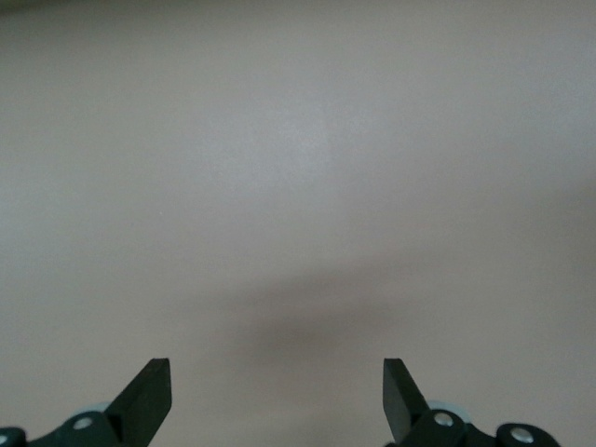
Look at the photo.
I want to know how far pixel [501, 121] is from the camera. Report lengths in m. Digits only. 0.520
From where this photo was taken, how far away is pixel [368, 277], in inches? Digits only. 21.4
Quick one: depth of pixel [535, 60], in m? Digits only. 0.512
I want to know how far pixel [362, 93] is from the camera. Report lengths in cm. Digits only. 51.8
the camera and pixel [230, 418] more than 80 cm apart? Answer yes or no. No.
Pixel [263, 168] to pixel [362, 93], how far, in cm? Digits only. 17.9
